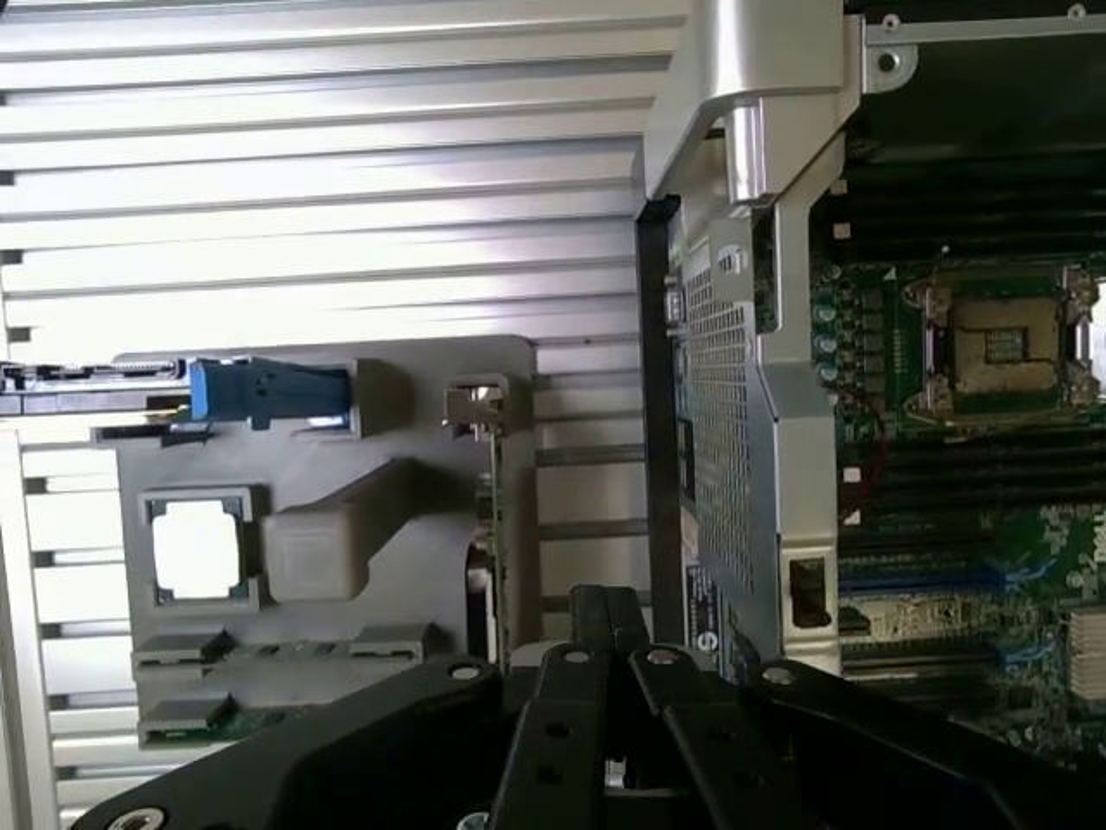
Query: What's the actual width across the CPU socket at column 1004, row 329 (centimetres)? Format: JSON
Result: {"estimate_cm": 8.1}
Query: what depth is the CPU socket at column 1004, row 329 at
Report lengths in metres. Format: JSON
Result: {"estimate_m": 0.334}
